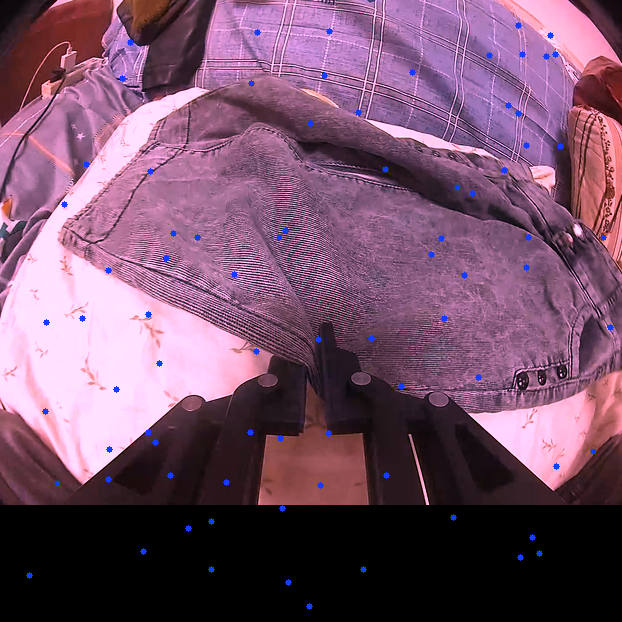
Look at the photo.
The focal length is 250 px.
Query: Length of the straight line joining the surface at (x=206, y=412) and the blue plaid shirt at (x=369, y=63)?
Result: 47.2 cm
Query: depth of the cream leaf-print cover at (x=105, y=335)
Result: 12.1 cm
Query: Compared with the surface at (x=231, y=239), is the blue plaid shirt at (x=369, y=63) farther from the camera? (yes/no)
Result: yes
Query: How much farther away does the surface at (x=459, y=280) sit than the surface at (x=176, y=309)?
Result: 2.5 cm
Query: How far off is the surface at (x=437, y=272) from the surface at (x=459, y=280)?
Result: 2.1 cm
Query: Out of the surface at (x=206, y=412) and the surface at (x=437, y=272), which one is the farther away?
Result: the surface at (x=437, y=272)
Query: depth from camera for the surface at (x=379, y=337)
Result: 14.2 cm
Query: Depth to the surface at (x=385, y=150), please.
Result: 22.1 cm
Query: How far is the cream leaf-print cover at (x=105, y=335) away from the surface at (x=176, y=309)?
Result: 5.9 cm
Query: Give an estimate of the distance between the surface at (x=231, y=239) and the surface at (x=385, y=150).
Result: 16.5 cm
